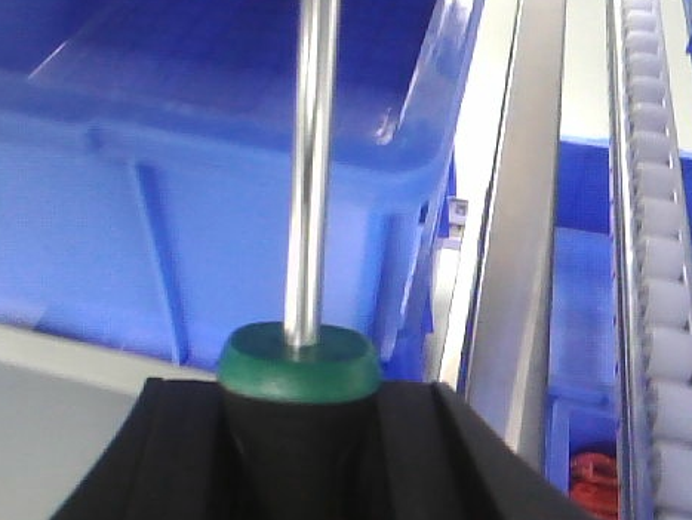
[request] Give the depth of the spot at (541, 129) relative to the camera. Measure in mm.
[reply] The camera sees the spot at (541, 129) at a depth of 506 millimetres.
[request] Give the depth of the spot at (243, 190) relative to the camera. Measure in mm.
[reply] The camera sees the spot at (243, 190) at a depth of 277 millimetres.
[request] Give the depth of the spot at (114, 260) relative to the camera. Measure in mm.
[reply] The camera sees the spot at (114, 260) at a depth of 332 millimetres.
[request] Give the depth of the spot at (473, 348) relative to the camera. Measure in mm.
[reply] The camera sees the spot at (473, 348) at a depth of 379 millimetres.
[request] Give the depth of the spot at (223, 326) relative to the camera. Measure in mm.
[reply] The camera sees the spot at (223, 326) at a depth of 347 millimetres.
